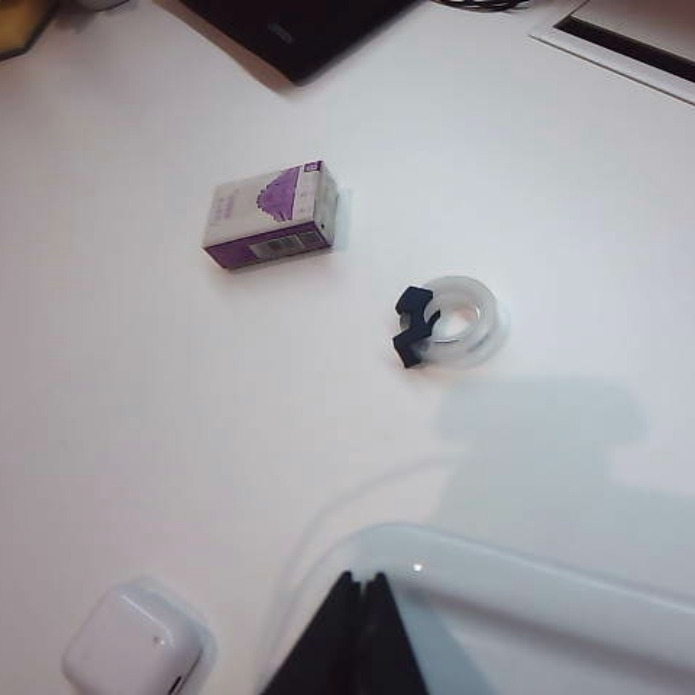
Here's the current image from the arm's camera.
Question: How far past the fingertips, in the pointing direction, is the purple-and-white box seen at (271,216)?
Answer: Something like 30.9 cm.

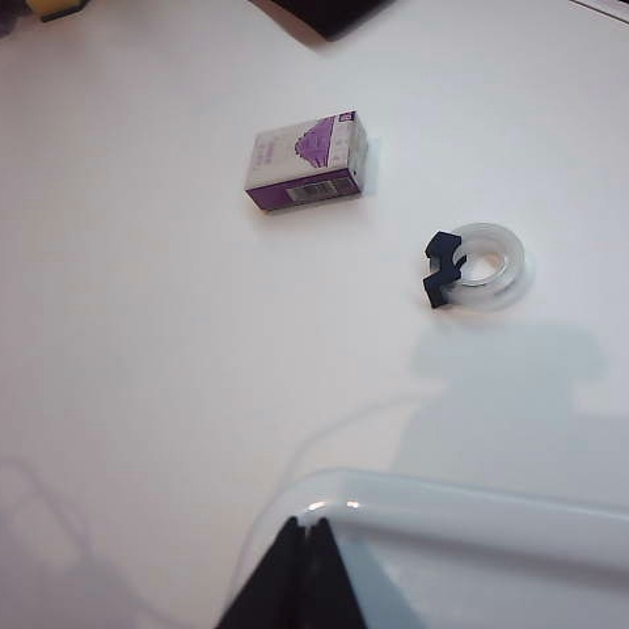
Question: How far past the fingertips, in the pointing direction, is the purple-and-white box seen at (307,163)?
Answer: Something like 31.3 cm.

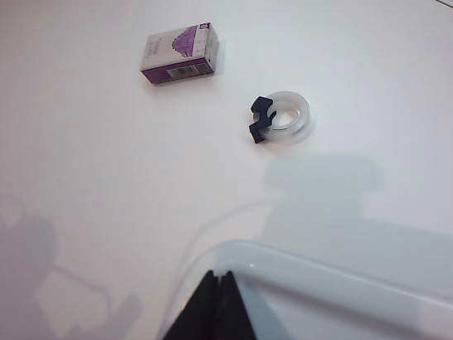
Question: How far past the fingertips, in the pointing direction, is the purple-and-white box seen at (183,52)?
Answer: Something like 31.6 cm.

